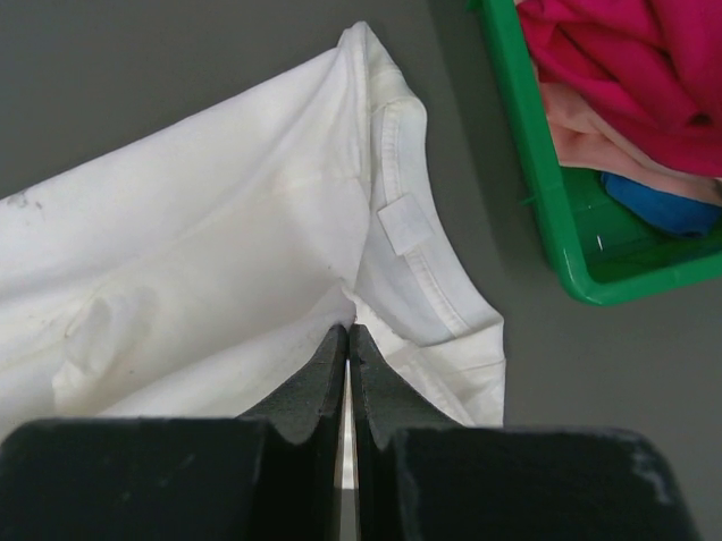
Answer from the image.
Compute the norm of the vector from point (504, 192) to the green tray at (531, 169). 54 millimeters.
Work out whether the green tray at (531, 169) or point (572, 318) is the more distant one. Point (572, 318).
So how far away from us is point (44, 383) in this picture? 293 millimeters.
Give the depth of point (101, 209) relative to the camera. 289 millimeters.
